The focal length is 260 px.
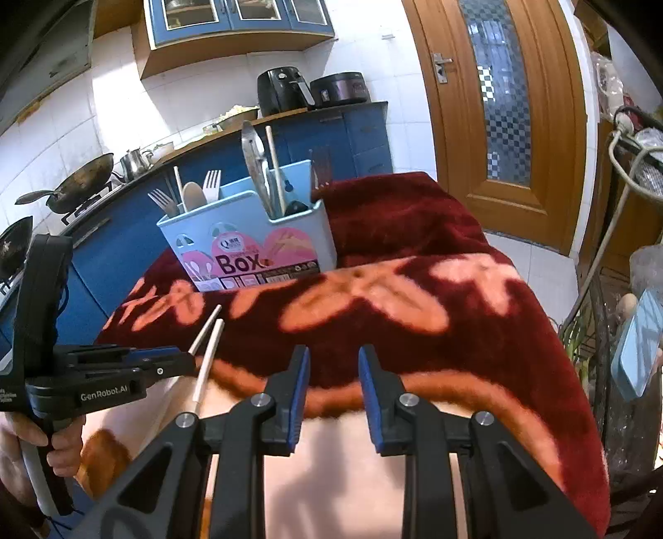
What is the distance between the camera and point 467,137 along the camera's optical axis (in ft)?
3.392

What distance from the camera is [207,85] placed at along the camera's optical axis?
0.893 meters

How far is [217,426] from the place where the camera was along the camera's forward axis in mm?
70

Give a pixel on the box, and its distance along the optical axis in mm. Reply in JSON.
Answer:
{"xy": [249, 245], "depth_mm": 247}

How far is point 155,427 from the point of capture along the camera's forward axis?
150 millimetres

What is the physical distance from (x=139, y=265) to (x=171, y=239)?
514mm

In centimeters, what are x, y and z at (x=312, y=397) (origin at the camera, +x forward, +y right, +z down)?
(15.6, -1.3, 7.2)

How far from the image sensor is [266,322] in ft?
0.732

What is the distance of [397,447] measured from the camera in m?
0.065

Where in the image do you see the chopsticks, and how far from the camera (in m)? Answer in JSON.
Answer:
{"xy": [209, 344], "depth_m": 0.204}

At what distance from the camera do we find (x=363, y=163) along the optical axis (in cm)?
122.8

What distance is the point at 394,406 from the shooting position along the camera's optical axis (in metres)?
0.077

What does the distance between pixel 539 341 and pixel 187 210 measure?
33.5cm

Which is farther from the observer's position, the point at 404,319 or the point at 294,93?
the point at 294,93

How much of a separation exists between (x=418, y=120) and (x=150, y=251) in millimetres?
1429

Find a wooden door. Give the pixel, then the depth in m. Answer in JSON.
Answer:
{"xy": [506, 125], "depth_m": 0.851}

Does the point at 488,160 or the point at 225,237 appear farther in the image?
the point at 488,160

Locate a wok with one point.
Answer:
(79,183)

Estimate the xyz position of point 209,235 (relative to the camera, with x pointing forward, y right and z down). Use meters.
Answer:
(0.241, -0.128, -0.055)

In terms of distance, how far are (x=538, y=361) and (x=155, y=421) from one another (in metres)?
0.300

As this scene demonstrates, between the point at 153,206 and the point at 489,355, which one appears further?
the point at 153,206
